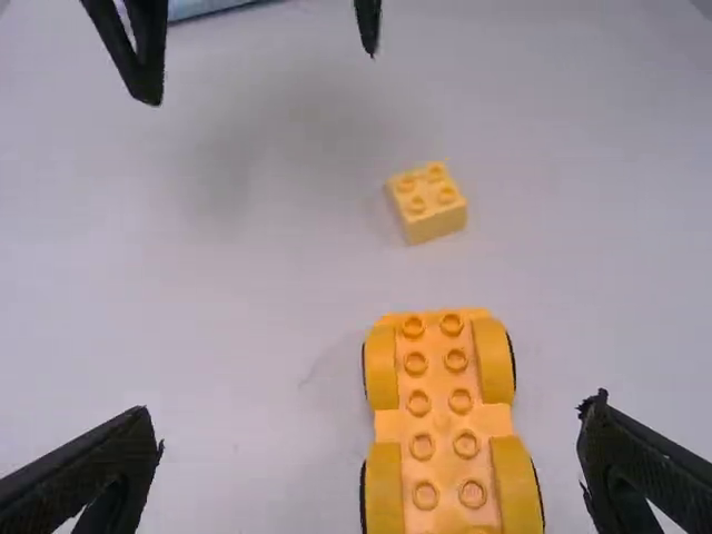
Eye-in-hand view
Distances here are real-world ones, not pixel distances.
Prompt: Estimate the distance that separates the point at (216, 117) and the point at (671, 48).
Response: 0.326 meters

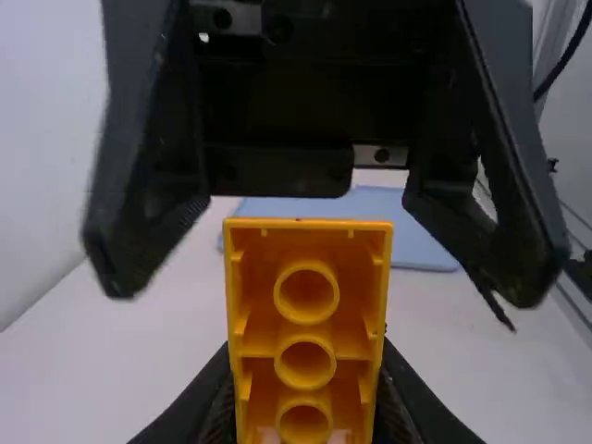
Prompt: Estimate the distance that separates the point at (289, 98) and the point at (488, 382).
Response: 0.374 meters

